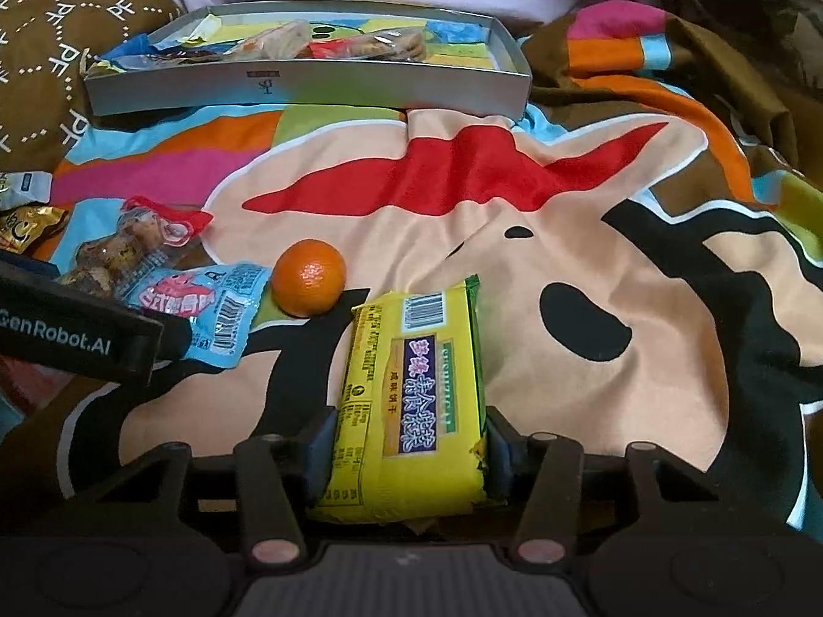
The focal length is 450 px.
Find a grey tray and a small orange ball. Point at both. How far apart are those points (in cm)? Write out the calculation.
Grey tray: pixel (305, 82), depth ≈ 27.3 cm
Small orange ball: pixel (309, 271), depth ≈ 19.8 cm
Offset in the image plane ≈ 14.0 cm
Depth offset = 27.3 - 19.8 = 7.5 cm
Distance = sqrt(offset in the image plane^2 + depth offset^2) = sqrt(14.0^2 + 7.5^2) = 15.9 cm
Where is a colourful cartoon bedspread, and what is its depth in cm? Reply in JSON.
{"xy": [672, 291], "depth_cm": 16.1}
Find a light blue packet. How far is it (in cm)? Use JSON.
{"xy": [217, 299], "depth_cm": 19.3}
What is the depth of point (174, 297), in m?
0.195
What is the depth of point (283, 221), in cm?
24.5
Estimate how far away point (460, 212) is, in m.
0.237
